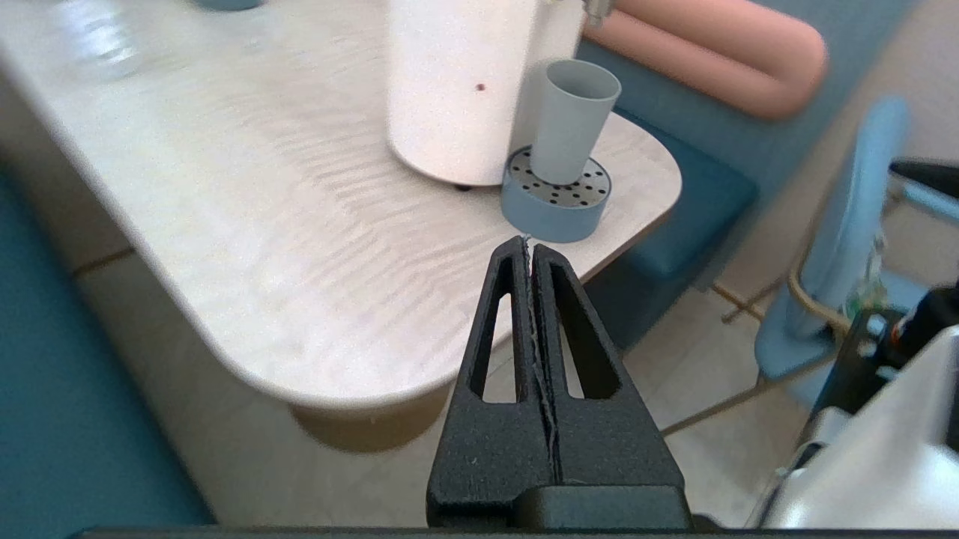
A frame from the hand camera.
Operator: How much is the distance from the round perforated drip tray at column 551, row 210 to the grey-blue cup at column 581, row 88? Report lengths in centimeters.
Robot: Roughly 13.6 centimeters in a straight line.
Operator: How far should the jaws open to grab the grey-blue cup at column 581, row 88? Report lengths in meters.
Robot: Best guess: 0.067 meters.
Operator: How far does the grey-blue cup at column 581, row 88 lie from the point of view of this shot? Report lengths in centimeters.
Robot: 52.8 centimeters.
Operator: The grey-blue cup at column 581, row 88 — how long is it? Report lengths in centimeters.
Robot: It comes to about 12.9 centimeters.
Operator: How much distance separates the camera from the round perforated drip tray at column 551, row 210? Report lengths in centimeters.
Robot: Depth: 53.4 centimeters.
